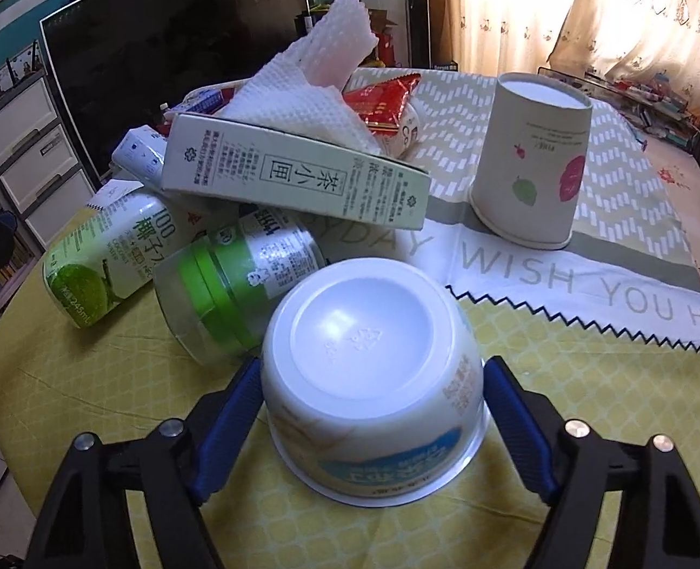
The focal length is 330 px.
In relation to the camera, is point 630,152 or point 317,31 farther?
point 630,152

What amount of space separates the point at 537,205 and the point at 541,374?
8.8 centimetres

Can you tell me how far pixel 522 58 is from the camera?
1863 mm

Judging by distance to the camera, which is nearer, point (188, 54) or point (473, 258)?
point (473, 258)

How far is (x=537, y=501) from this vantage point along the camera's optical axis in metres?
0.09

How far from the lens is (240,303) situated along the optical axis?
0.403 feet

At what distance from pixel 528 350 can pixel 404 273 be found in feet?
0.25

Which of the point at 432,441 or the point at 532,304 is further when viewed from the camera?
the point at 532,304

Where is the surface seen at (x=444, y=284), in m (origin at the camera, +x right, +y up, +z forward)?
(0.047, 0.000, 0.162)

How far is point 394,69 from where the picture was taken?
340mm

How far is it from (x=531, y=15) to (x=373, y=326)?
9.245 feet

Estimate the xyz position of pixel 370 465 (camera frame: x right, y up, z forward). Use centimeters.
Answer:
(0.5, -5.0, 8.3)

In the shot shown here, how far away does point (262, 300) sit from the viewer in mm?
126

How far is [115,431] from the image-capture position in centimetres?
12.7

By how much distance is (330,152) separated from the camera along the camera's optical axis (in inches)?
4.94

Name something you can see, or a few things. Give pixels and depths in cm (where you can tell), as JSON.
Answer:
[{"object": "yellow tablecloth", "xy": [565, 354], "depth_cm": 12.6}, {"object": "upturned white yogurt cup", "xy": [372, 354], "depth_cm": 8.8}, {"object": "long white tea carton", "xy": [296, 176], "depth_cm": 12.4}, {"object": "green coconut-water bottle", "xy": [107, 268]}]

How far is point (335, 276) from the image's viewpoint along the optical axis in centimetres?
10.6
